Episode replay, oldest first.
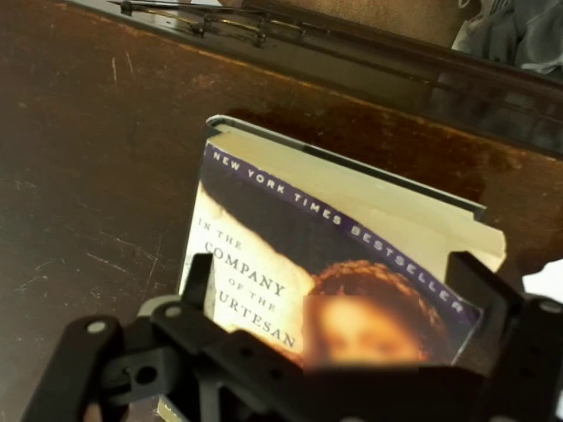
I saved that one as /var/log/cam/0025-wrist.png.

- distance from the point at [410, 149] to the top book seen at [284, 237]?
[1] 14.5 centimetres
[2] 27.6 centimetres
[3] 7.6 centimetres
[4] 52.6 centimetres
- [3] 7.6 centimetres
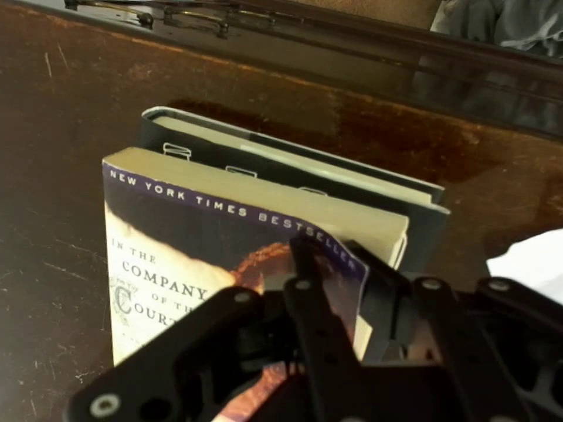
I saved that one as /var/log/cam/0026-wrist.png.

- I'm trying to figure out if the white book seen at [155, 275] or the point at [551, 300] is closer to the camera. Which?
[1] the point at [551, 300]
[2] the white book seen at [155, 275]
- [1] the point at [551, 300]
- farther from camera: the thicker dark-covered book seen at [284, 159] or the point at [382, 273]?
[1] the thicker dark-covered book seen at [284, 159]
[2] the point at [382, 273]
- [1] the thicker dark-covered book seen at [284, 159]
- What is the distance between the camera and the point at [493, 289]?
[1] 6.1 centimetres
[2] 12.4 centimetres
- [2] 12.4 centimetres
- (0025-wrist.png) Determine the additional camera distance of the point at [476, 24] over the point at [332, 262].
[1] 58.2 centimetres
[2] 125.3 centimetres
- [1] 58.2 centimetres
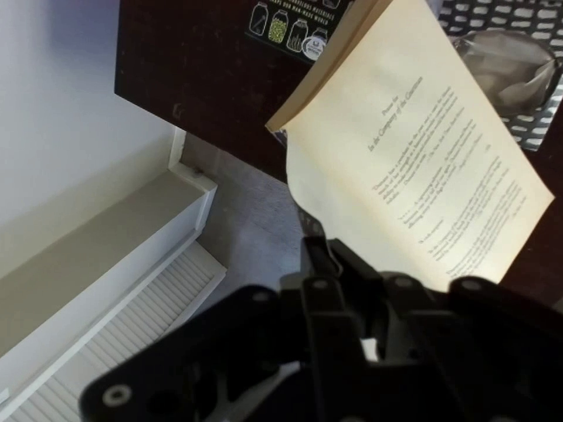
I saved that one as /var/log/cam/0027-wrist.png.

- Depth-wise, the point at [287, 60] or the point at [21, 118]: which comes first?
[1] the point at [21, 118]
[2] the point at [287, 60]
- [2] the point at [287, 60]
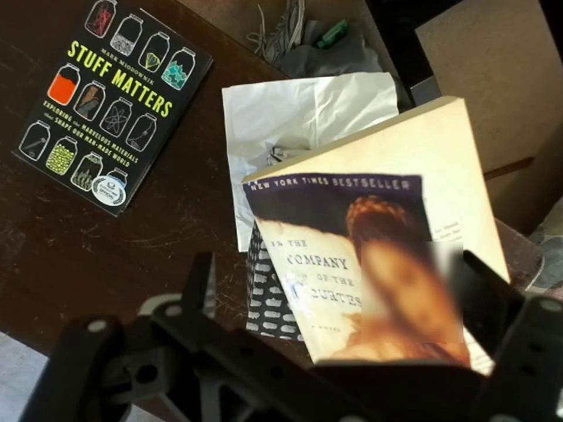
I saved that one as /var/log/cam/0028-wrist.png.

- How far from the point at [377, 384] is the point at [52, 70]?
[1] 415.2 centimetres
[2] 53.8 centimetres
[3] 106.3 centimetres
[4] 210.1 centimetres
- [2] 53.8 centimetres
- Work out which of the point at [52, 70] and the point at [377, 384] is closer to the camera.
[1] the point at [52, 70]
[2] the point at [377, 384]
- [2] the point at [377, 384]
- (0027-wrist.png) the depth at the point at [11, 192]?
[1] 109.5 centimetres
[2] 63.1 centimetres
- [1] 109.5 centimetres
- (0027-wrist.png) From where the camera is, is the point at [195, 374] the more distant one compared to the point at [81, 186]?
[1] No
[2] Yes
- [1] No
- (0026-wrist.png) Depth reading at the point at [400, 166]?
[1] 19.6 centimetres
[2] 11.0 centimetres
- [1] 19.6 centimetres
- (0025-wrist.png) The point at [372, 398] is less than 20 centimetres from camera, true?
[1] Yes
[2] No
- [1] Yes
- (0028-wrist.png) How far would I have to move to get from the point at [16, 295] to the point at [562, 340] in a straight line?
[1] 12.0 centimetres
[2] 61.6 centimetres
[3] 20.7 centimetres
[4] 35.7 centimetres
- [2] 61.6 centimetres
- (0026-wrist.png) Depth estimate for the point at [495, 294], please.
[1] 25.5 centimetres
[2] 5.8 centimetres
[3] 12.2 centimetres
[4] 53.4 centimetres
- [3] 12.2 centimetres
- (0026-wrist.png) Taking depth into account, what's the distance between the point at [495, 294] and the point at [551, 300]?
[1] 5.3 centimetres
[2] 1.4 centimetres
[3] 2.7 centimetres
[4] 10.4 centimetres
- [2] 1.4 centimetres
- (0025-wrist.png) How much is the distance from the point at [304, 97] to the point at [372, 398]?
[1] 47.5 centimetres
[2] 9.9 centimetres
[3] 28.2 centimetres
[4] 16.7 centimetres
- [4] 16.7 centimetres
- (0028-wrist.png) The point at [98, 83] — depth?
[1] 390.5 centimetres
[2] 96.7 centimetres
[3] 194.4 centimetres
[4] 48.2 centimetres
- [4] 48.2 centimetres
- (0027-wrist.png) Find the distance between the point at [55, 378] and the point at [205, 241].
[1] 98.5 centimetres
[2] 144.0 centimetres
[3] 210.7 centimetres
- [1] 98.5 centimetres
